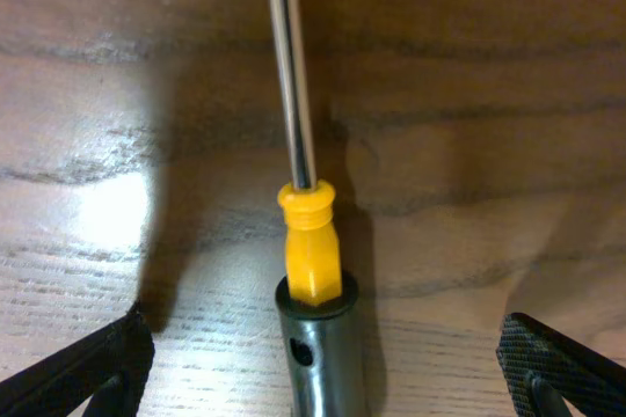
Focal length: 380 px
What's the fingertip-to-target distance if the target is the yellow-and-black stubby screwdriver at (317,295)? 0.9 in
